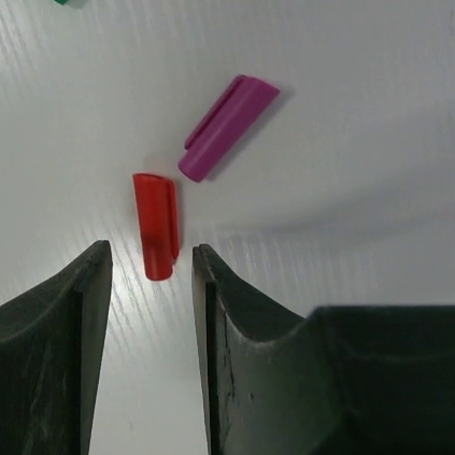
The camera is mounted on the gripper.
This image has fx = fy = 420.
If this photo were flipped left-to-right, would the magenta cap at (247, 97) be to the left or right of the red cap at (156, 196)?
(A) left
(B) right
A
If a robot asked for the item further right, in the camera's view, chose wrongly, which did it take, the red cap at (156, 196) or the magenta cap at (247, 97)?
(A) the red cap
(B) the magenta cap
A
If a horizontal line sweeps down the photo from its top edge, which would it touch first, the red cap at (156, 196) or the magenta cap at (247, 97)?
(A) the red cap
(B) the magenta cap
B
